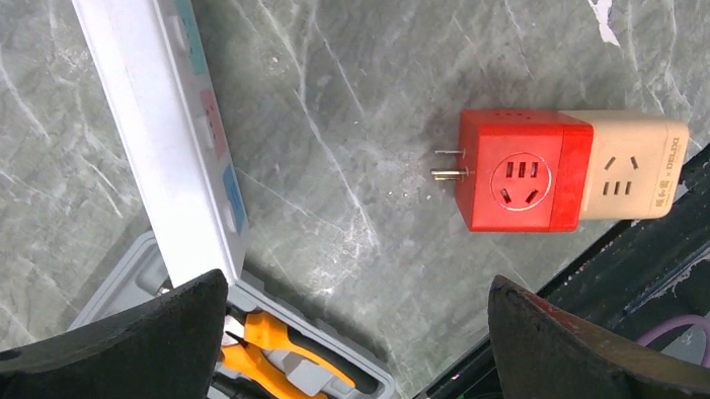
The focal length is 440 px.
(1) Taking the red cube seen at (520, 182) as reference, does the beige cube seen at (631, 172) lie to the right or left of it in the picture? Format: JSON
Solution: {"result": "right"}
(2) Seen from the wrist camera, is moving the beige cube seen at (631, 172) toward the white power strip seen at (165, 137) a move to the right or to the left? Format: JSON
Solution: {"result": "left"}
